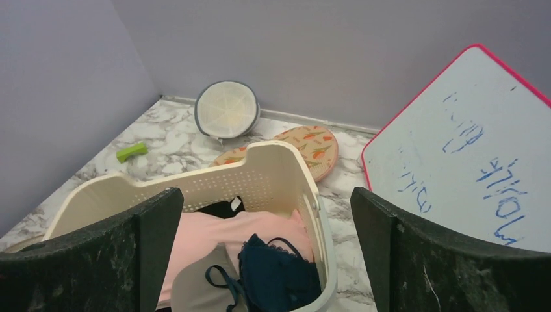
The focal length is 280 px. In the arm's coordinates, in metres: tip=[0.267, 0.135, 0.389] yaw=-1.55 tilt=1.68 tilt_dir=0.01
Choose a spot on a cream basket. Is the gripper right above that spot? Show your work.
Cream basket: at (268, 179)
Spot straight below the gripper: below the picture
Gap right in the picture ~ -0.040 m
Gap up in the picture ~ 0.235 m
Picture right, in the arm's axes = (cos(yaw), sin(yaw)) = (cos(-1.55), sin(-1.55)) = (0.021, -1.000)
Picture up, in the arm's axes = (-sin(yaw), cos(yaw)) = (1.000, 0.021)
Move = gap right * picture right + gap up * picture up = -0.040 * (0.021, -1.000) + 0.235 * (1.000, 0.021) = (0.234, 0.045) m
Target = tip + move = (0.267, 0.135) + (0.234, 0.045) = (0.501, 0.180) m
Length of the move = sqrt(0.234**2 + 0.045**2) = 0.238 m
Lined up (within 0.02 m)? 0.238 >= 0.02, so no
